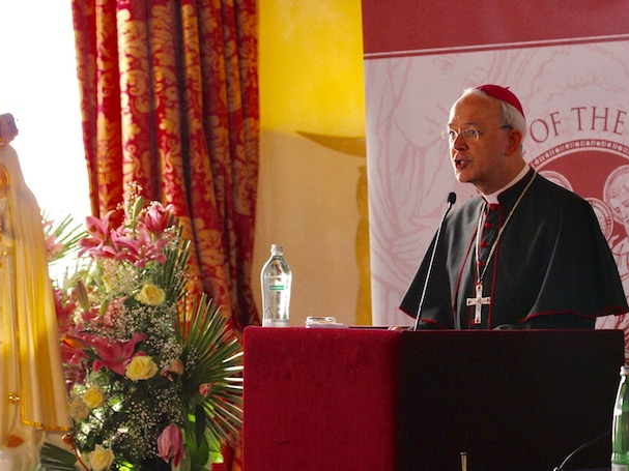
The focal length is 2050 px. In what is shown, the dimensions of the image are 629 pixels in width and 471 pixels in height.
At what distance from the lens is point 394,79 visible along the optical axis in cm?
855

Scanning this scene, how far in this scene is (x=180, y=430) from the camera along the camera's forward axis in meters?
6.26

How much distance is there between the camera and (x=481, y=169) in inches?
254

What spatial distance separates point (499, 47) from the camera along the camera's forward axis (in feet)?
27.4

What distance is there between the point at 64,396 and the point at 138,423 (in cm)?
54

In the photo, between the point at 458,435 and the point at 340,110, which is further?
the point at 340,110

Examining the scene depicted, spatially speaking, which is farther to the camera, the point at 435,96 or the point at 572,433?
the point at 435,96

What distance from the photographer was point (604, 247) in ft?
20.2

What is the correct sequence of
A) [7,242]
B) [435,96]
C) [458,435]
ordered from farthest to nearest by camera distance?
[435,96], [7,242], [458,435]

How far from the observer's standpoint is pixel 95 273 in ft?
21.5

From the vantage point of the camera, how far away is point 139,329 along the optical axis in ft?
20.5

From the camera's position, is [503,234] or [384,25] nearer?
[503,234]

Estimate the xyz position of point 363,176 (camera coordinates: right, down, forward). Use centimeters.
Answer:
(23, -28, 984)

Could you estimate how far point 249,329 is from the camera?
4.98 meters

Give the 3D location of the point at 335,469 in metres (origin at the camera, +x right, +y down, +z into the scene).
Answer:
(0.05, 0.53, 4.66)

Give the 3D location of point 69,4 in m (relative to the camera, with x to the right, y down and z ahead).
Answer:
(-1.10, -1.04, 9.25)

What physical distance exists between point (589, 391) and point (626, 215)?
3333 mm

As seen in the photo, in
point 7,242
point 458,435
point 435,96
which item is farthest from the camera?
point 435,96

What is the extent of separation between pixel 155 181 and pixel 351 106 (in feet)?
3.69

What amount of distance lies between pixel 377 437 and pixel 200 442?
82.6 inches

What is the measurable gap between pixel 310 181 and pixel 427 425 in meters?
5.52

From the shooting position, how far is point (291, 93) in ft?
32.6

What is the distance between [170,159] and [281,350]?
4.22 meters
